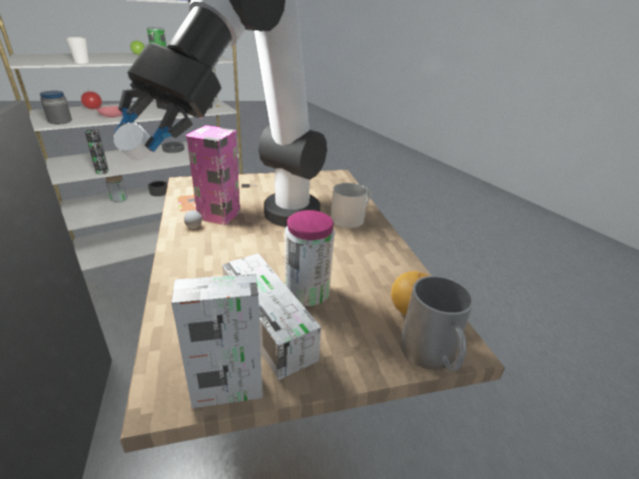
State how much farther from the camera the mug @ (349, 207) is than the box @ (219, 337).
43.9cm
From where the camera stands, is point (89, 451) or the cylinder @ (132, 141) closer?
the cylinder @ (132, 141)
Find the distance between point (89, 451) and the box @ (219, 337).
101.9cm
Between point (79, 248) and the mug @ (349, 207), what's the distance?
169.4cm
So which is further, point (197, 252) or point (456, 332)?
point (197, 252)
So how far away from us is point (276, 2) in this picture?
59.5cm
